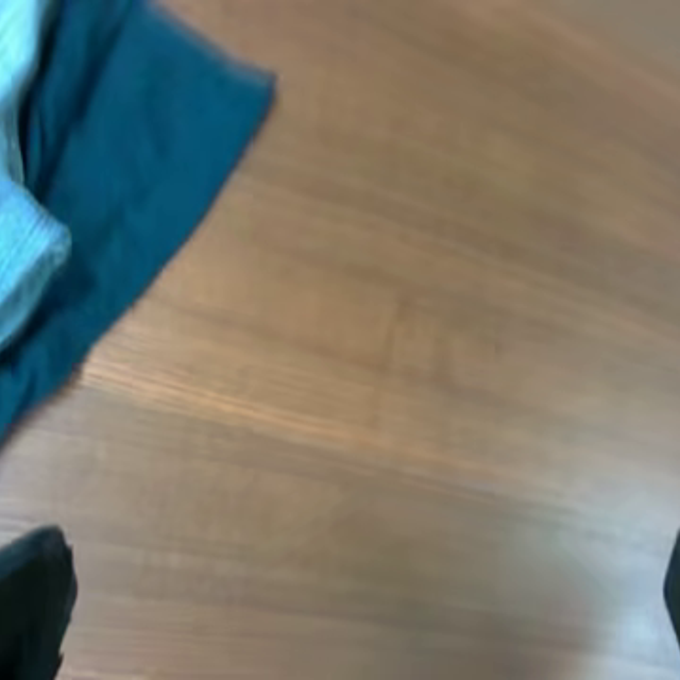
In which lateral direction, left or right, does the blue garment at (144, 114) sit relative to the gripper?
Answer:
Left
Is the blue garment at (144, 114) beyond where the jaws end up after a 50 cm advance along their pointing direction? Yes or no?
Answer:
No
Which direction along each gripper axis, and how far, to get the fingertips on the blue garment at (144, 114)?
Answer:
12.4 cm left, 3.8 cm up and 27.6 cm forward
